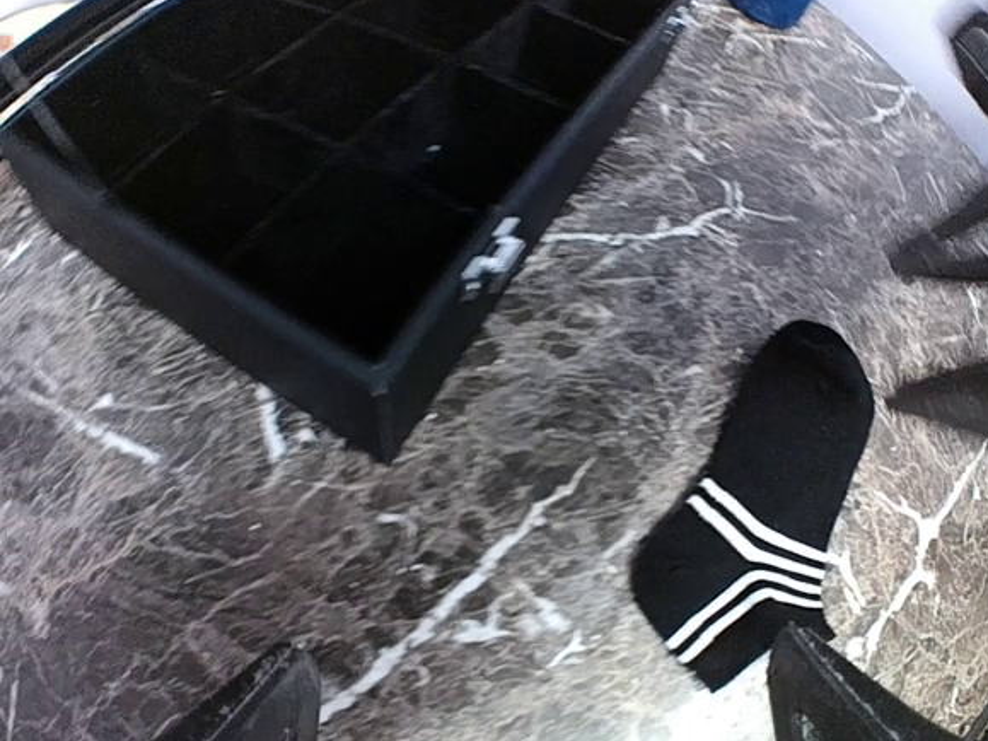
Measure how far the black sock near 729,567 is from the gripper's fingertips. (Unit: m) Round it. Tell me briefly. The distance separating the black sock near 729,567 from the fingertips is 0.16 meters.
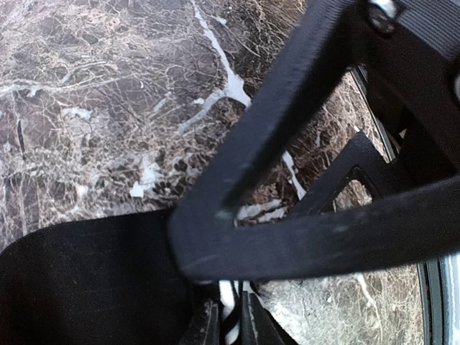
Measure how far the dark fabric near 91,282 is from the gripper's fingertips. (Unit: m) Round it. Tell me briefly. The distance separating the dark fabric near 91,282 from the fingertips is 0.06 meters.
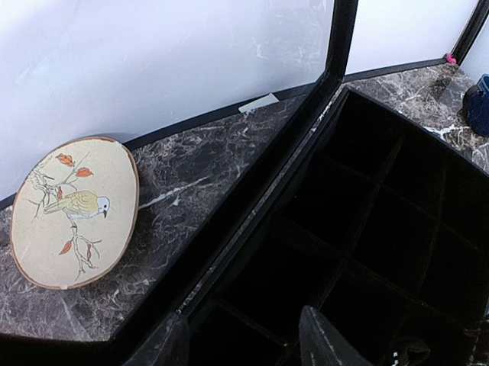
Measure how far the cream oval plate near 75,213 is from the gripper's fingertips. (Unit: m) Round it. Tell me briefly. The distance separating the cream oval plate near 75,213 from the fingertips is 0.27 meters.
